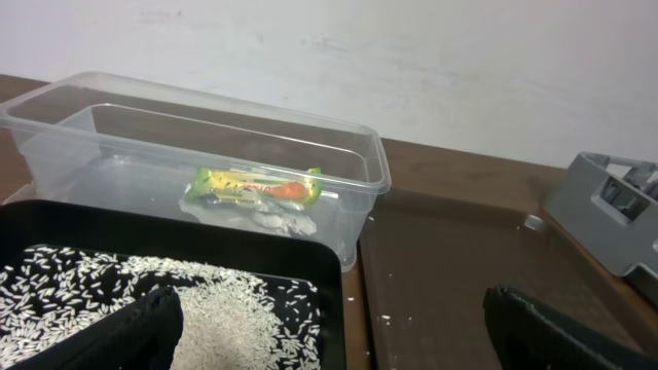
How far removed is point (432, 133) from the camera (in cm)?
64.4

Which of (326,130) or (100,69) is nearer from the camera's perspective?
(326,130)

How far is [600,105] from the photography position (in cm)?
64.4

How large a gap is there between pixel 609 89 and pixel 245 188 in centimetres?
71.5

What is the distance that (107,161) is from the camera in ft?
0.886

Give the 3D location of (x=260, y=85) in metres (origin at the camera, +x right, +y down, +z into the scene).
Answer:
(-0.120, -0.169, 0.567)

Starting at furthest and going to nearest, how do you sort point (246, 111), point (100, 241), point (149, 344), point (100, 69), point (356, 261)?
point (100, 69) → point (246, 111) → point (356, 261) → point (100, 241) → point (149, 344)

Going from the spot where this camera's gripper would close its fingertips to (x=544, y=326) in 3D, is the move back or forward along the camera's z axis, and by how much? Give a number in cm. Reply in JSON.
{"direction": "back", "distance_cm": 2.4}

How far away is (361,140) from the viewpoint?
377 mm

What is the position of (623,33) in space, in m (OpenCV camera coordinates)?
(0.508, -0.265, 0.575)

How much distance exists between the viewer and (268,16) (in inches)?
20.15

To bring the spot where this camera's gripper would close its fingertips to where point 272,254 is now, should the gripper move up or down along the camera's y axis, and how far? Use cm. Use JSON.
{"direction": "down", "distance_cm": 2.7}

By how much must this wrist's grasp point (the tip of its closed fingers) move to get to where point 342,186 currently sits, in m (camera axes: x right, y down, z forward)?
(0.010, -0.033, 0.177)

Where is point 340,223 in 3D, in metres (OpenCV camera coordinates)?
(0.009, 0.035, 0.309)

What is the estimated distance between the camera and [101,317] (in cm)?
23.8

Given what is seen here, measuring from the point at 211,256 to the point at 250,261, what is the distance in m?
0.034

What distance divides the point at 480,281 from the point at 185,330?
294 mm

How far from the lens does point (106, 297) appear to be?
0.823 ft

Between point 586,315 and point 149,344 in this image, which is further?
point 586,315

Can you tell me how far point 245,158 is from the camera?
40.2cm

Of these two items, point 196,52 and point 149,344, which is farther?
point 196,52

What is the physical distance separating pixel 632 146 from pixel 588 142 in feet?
0.348

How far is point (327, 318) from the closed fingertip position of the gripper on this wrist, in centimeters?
19.1

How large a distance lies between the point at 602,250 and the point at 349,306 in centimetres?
37.9

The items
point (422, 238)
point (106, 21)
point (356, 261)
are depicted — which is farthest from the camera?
point (106, 21)

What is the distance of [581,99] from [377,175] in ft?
1.870

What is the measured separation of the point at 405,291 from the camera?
326 millimetres
